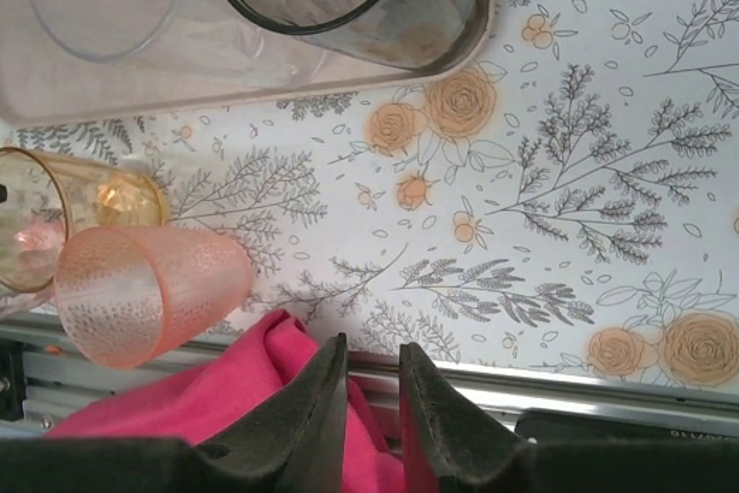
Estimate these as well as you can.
**Question:** How close are the fingertips to the tray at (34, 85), distance-wise? (Unit: inches) Answer in JSON.
**Answer:** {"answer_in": 15.7}

**Question:** How close are the fingertips to the pink cloth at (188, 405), distance-wise? (Unit: inches) Answer in JSON.
**Answer:** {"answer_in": 9.0}

